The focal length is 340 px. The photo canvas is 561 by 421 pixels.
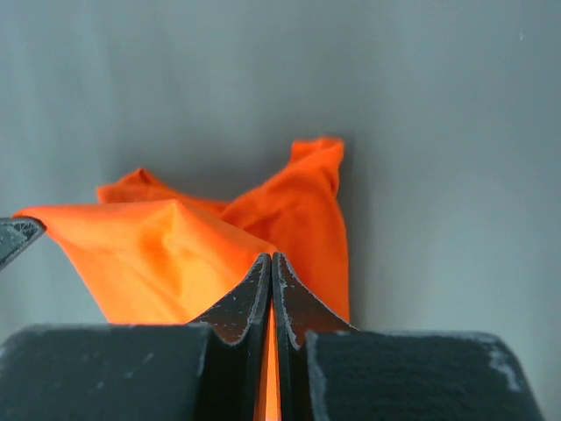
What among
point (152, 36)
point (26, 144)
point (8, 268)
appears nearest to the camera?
point (152, 36)

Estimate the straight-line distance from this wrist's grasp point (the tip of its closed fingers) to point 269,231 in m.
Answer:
0.10

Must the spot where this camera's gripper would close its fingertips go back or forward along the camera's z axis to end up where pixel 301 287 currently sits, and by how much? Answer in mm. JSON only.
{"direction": "back", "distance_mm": 45}

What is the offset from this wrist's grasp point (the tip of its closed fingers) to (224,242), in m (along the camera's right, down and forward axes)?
(-0.029, -0.003, 0.051)

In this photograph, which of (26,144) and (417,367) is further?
(26,144)

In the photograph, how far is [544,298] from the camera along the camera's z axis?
209 mm

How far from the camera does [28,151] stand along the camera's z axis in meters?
0.39

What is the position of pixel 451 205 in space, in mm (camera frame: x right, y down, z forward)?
(111, -5, 221)

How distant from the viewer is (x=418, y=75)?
21.5 centimetres

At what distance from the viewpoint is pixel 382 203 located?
23.9cm

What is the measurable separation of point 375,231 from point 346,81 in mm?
106

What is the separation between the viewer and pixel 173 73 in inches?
11.46

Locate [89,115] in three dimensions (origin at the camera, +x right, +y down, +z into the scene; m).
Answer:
(-0.191, -0.098, 0.342)

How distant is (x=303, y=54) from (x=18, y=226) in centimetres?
23.6

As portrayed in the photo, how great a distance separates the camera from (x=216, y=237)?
0.20 meters

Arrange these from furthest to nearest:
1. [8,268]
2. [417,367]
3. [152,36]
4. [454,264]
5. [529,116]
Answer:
[8,268], [152,36], [454,264], [529,116], [417,367]

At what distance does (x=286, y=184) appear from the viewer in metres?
0.24

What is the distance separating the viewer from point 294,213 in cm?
24.0

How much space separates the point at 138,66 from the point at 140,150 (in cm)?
7.5

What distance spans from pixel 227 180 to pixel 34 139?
260mm

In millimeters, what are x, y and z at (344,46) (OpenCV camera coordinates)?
(43, -112, 230)

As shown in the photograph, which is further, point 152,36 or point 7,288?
point 7,288

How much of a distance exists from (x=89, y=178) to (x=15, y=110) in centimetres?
13.5

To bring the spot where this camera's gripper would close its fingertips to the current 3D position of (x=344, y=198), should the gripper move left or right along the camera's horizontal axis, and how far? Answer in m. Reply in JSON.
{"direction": "right", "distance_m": 0.050}

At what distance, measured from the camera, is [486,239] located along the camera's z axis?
216 mm

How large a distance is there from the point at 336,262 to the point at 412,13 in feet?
0.55

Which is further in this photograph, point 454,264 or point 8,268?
point 8,268
